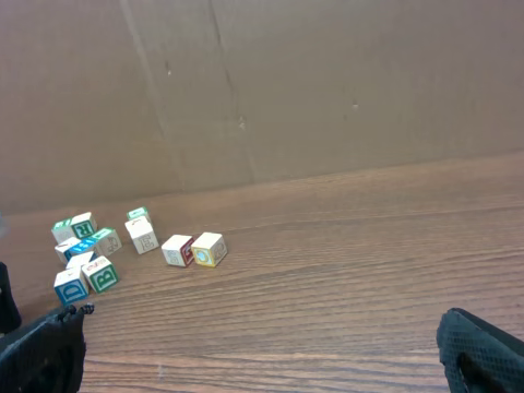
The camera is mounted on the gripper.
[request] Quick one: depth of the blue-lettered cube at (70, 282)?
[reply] 42.8 cm
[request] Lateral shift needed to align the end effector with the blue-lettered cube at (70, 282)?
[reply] left 24.5 cm
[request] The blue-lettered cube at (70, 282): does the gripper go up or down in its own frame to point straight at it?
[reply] down
